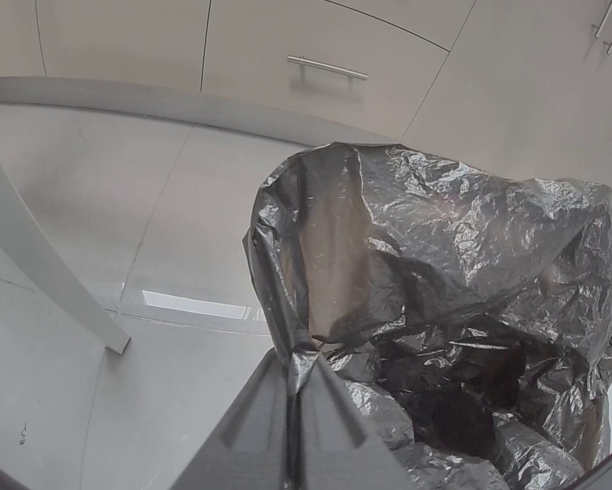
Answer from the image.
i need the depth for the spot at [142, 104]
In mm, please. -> roughly 486 mm
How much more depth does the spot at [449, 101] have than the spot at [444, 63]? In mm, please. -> roughly 69 mm
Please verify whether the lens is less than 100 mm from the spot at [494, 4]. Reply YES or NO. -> NO
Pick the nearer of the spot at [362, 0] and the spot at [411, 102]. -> the spot at [362, 0]
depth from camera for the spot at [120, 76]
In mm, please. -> roughly 387 mm
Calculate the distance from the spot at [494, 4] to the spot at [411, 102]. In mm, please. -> roughly 267 mm
